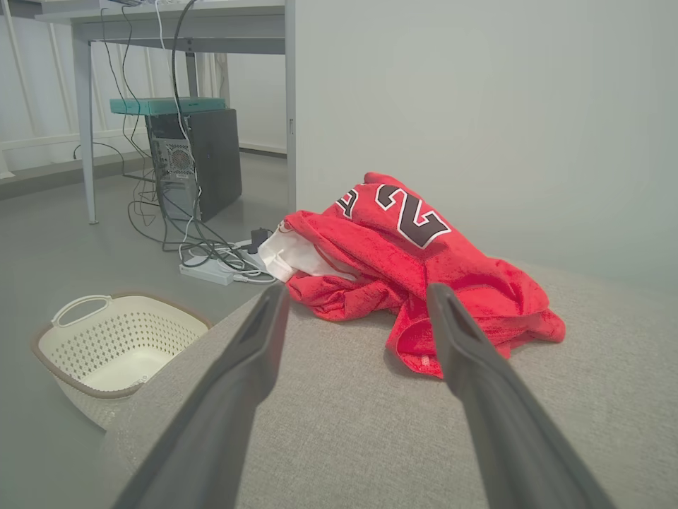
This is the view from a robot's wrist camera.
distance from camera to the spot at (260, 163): 291.6 centimetres
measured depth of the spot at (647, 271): 64.8 centimetres
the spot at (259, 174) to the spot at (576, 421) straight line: 251.7 centimetres
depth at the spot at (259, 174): 253.6 centimetres
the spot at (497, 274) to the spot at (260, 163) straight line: 282.3 centimetres
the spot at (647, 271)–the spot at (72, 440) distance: 114.1 centimetres
